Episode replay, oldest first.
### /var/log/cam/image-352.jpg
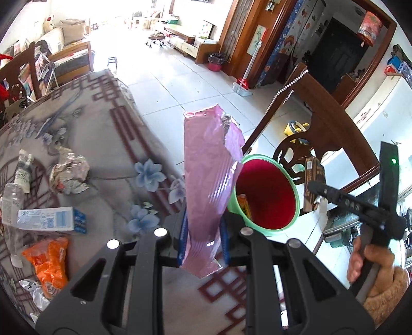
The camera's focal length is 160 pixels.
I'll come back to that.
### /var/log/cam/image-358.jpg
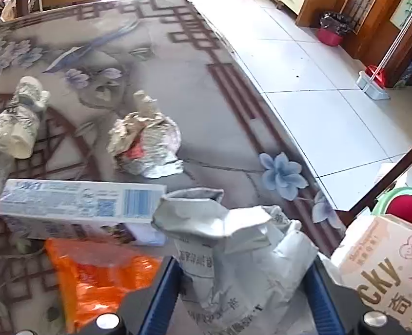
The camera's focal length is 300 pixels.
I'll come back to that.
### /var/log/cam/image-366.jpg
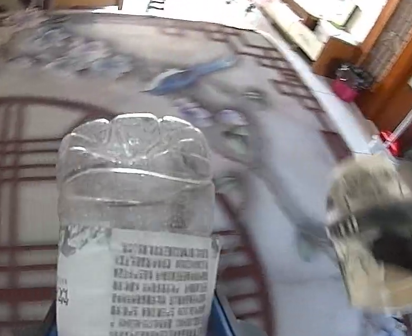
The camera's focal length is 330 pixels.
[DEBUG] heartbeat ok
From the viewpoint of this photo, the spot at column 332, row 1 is 2.60 meters away.
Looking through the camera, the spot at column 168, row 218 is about 0.09 meters away.
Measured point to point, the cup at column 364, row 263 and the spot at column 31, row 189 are 0.25 meters apart.
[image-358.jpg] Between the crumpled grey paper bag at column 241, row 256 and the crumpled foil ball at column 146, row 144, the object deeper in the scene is the crumpled foil ball.
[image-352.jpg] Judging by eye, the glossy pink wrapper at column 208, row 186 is 0.09 meters from the camera.
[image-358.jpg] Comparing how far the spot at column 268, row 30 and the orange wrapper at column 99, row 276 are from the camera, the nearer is the orange wrapper at column 99, row 276.
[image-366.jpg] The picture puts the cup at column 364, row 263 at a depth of 0.16 meters.
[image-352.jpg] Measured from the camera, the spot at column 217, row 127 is 0.09 meters away.
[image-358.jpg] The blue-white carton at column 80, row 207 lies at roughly 0.22 meters from the camera.
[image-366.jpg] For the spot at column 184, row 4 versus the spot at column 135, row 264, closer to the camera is the spot at column 135, row 264.
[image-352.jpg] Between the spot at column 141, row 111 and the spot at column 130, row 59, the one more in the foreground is the spot at column 141, row 111.
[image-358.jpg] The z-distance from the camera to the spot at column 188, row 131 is 0.35 meters.
